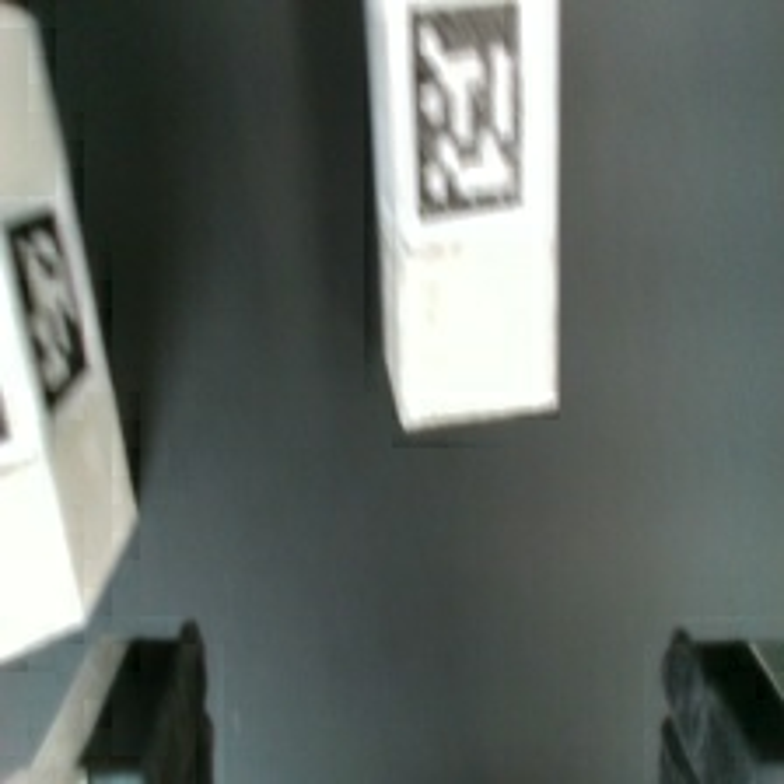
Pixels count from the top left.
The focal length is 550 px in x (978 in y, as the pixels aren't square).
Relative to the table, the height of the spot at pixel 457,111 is 3.0 centimeters.
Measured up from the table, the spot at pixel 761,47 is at 0.0 centimeters.
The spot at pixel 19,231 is 2.2 centimeters above the table.
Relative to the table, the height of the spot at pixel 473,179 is 3.0 centimeters.
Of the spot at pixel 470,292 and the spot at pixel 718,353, the spot at pixel 470,292 is higher.
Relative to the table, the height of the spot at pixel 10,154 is 1.9 centimeters.
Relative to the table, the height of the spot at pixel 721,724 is 6.9 centimeters.
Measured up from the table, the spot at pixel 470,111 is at 3.0 centimeters.
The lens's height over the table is 12.7 centimeters.
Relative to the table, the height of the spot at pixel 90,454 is 1.5 centimeters.
